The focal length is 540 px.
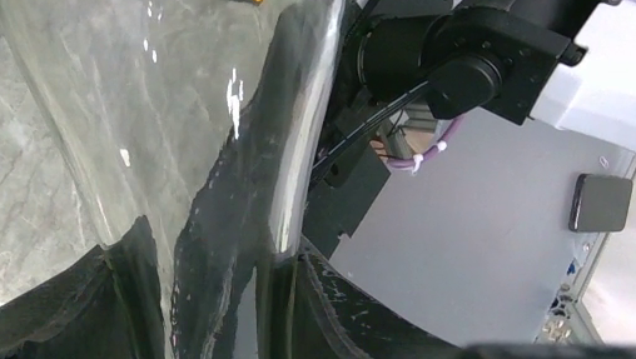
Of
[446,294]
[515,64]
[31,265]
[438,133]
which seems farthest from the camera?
[446,294]

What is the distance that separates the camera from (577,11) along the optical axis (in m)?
0.325

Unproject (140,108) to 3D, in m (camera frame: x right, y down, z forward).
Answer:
(-0.047, -0.019, 0.137)

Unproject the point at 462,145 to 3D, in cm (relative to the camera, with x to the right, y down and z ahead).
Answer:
(13.3, -3.2, 53.5)

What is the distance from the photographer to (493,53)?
317 mm

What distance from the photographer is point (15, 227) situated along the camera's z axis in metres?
0.266

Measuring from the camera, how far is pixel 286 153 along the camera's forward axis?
15.3cm

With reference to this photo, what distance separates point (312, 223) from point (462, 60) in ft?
0.528

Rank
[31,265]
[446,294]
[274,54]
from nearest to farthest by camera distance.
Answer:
[274,54] < [31,265] < [446,294]

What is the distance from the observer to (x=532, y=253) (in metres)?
0.673

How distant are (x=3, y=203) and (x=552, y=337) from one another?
687 millimetres

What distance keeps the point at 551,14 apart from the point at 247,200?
0.793ft

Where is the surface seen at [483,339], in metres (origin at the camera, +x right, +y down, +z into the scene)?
(0.187, 0.185, 0.659)

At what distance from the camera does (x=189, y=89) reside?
14.0 cm

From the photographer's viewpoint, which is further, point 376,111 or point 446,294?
point 446,294

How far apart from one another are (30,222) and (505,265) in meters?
0.511

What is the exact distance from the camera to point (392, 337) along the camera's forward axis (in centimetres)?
7.8

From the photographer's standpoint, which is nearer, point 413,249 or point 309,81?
point 309,81

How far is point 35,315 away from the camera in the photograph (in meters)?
0.078

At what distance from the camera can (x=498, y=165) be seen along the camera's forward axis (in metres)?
0.588

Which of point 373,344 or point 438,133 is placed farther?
point 438,133

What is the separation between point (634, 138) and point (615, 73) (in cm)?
3.8

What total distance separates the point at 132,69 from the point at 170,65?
0.010 metres
